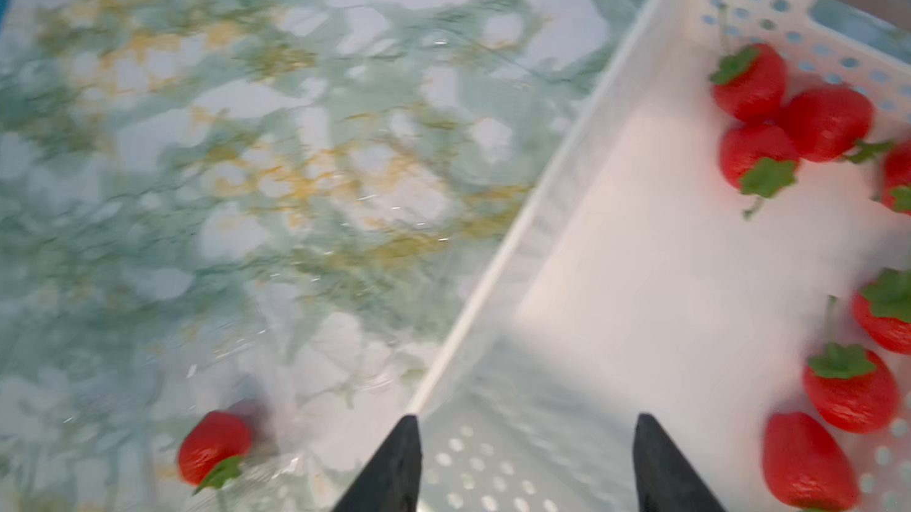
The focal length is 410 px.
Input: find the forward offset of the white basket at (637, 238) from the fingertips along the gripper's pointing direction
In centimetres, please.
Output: 15.9
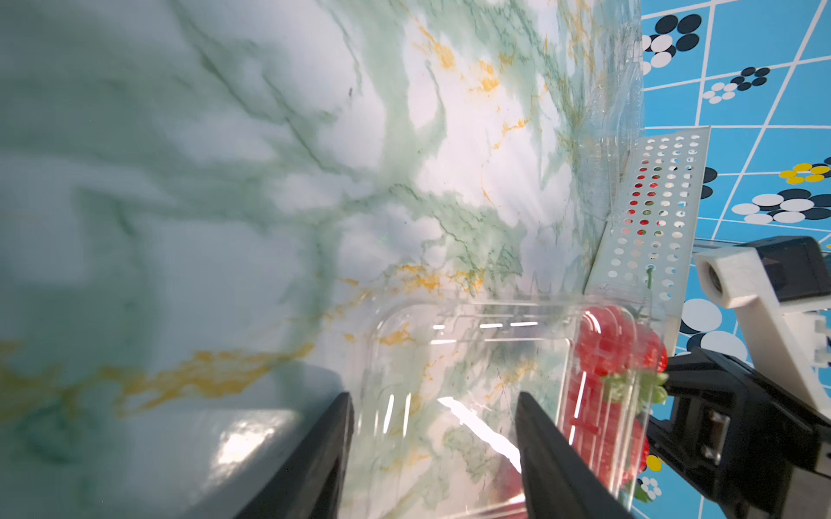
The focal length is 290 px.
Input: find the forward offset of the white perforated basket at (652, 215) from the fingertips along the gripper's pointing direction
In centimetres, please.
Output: 25.4
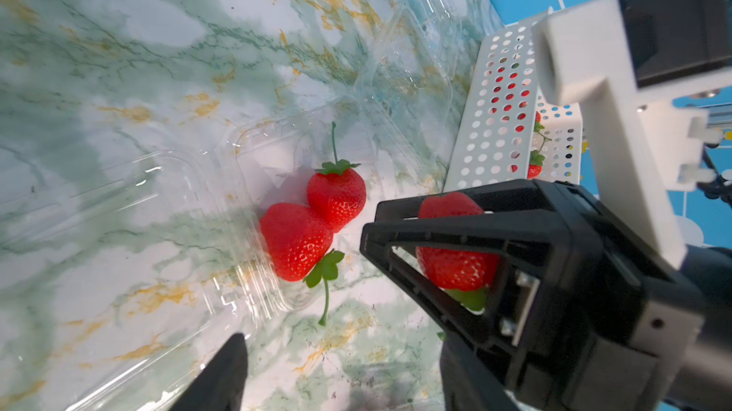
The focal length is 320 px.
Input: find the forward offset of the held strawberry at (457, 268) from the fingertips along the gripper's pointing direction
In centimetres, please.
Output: 3.8
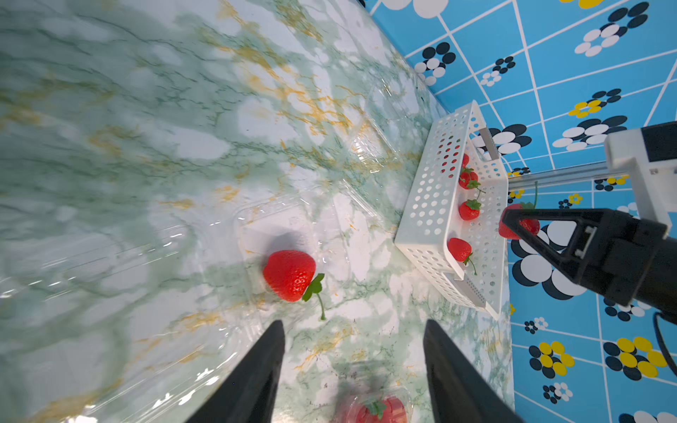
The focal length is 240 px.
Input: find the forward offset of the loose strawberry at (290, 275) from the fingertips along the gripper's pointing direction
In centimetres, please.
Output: 8.8
